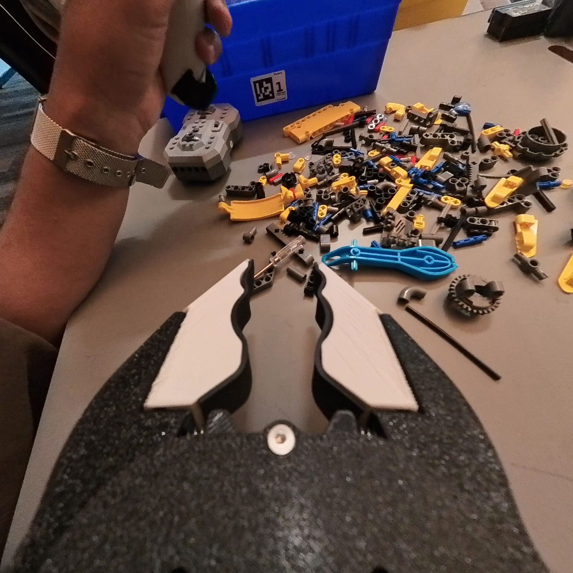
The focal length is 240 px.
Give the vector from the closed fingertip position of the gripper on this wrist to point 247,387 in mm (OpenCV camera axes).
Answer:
(-12, 46, -78)

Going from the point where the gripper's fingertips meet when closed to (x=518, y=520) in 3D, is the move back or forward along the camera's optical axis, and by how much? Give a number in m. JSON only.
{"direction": "back", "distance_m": 0.109}

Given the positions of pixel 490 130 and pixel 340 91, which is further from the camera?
pixel 340 91

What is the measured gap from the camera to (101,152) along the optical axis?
15.7cm

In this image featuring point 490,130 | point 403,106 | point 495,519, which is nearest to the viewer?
point 495,519

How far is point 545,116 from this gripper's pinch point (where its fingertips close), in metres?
0.331

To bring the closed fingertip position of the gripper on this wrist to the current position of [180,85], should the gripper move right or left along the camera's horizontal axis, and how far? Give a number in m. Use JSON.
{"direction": "left", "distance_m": 0.081}

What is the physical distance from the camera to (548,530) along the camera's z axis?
0.376 feet

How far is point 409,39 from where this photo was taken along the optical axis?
0.370 meters

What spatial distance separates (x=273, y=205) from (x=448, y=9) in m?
0.560

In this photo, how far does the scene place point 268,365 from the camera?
0.167 meters

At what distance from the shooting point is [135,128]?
166 millimetres

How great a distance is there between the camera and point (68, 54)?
13.2 cm

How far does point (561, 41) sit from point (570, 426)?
1.591 feet

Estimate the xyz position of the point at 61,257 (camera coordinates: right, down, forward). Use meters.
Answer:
(-0.169, -0.022, 0.181)

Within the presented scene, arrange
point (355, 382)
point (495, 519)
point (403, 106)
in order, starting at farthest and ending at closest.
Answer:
point (403, 106), point (355, 382), point (495, 519)

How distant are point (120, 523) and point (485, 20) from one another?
25.58 inches

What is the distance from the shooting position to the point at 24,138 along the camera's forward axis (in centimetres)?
195.9

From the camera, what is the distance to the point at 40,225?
0.555ft

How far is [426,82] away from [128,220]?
0.400m

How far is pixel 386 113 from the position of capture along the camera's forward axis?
288 mm

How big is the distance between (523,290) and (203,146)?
29.7 cm

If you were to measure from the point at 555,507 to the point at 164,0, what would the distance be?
32.5 centimetres

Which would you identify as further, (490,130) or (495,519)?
(490,130)

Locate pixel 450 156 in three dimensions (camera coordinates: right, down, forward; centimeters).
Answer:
(16.0, -12.7, 23.4)

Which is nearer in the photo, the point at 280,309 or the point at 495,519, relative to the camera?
the point at 495,519

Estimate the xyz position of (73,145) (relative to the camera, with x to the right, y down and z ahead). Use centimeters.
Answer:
(-13.2, -8.7, 14.9)
